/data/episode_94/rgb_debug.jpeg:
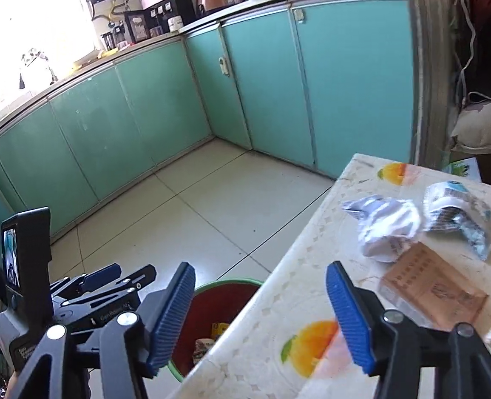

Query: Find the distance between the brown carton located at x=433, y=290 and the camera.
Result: It's 154 mm away.
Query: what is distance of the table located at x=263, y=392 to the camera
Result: It's 153 mm away.
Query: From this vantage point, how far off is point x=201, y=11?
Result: Approximately 1242 mm.
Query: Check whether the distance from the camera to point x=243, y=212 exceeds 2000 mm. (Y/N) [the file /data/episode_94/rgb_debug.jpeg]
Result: N
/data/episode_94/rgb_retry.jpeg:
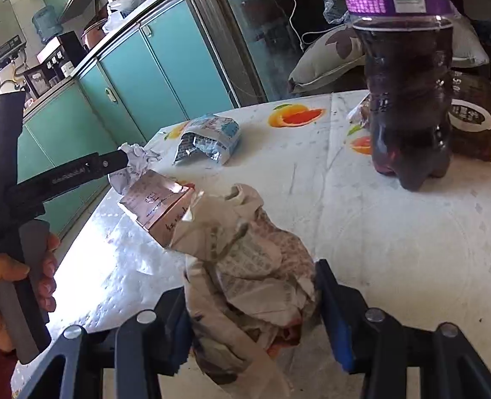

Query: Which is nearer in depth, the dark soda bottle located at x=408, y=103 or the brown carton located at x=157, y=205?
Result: It looks like the dark soda bottle is nearer.
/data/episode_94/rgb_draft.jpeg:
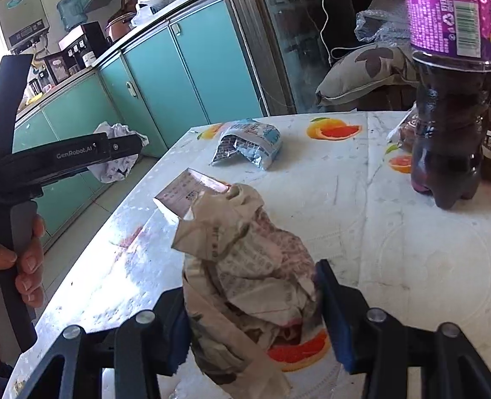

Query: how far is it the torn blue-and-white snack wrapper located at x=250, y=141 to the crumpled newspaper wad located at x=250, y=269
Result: My estimate is 217 mm.
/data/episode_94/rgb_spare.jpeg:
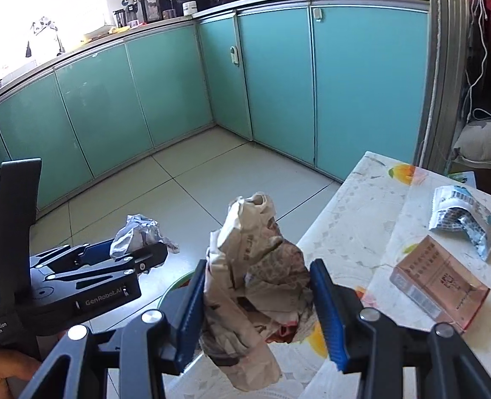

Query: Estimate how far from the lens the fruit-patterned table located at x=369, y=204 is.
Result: Approximately 276 mm.
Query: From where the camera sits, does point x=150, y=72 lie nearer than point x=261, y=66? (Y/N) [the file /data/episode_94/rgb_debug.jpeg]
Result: N
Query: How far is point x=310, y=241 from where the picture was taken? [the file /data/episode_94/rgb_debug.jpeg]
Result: Roughly 255 mm from the viewpoint.
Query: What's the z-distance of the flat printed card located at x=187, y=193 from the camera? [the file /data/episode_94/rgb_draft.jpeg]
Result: Estimated at 256 mm.
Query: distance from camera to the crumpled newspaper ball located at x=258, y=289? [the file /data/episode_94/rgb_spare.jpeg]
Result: Somewhere near 101 mm.
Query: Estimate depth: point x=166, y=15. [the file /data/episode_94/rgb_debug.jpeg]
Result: I'd say 1354 mm.
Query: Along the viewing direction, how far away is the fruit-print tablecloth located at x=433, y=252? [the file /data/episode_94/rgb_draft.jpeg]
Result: Maybe 144 mm.
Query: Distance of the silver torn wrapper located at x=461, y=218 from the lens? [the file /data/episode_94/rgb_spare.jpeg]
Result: Maybe 209 mm.
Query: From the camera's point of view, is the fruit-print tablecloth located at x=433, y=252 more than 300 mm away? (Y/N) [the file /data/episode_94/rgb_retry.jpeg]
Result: N
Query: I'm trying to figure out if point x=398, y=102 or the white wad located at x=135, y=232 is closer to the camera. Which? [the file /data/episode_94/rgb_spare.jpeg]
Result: Going with the white wad located at x=135, y=232.
